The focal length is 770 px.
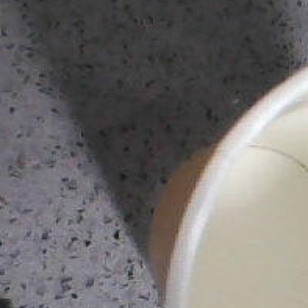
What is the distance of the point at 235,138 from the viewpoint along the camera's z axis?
0.107 m

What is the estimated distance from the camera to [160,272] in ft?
0.654

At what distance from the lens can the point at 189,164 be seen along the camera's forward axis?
0.218 metres

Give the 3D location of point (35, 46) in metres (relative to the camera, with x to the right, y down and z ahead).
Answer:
(-0.035, -0.032, 0.231)

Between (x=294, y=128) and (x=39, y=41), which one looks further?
(x=39, y=41)

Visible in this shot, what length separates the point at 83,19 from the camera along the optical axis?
23.3 centimetres

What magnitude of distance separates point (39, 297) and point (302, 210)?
82 mm

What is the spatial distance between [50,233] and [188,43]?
2.77 inches

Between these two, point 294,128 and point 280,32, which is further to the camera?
point 280,32

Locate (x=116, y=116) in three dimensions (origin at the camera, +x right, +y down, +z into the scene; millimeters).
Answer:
(-11, -11, 233)

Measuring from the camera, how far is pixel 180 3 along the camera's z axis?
236 millimetres

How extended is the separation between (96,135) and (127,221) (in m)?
0.027

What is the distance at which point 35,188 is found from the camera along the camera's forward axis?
230mm

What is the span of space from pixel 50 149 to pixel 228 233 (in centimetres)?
5.8

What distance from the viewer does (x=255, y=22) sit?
0.781 feet

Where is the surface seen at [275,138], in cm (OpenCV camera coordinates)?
(3.5, -0.4, 21.7)

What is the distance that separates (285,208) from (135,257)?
0.048m

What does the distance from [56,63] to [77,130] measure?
0.021 metres

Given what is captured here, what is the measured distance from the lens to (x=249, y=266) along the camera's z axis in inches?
9.17

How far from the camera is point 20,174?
0.229 meters
